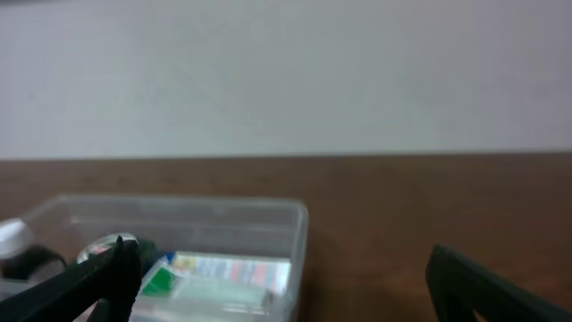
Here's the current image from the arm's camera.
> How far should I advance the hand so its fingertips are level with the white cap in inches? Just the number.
5.6
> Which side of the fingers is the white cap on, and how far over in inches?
left 10.0
